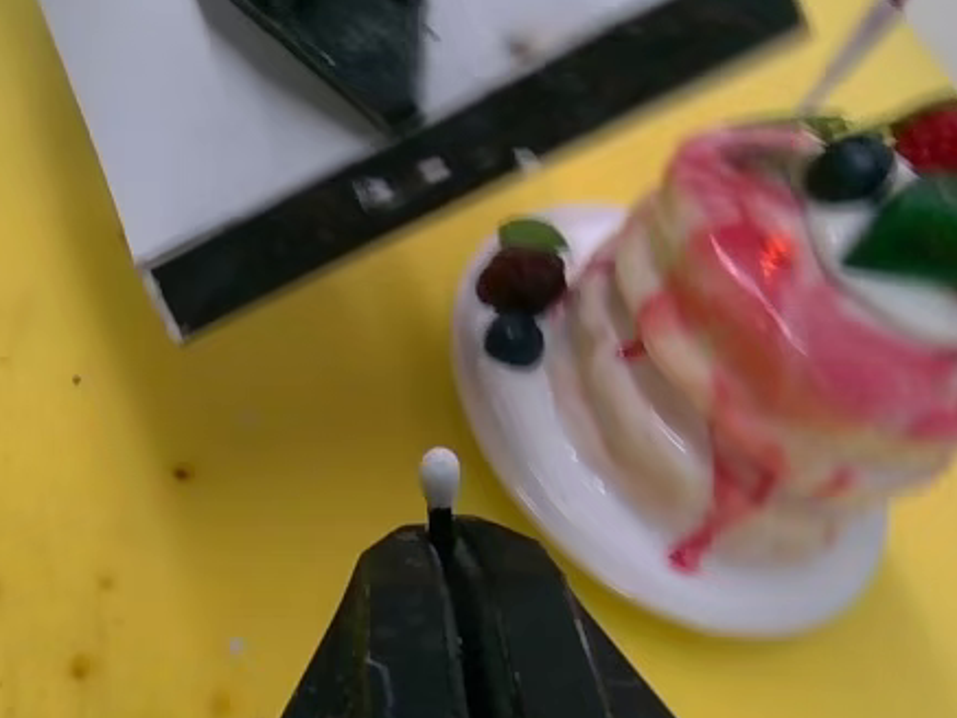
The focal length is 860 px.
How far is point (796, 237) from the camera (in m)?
0.156
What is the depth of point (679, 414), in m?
0.174
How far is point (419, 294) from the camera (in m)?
0.220
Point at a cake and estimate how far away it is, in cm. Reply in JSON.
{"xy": [804, 320], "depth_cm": 15.2}
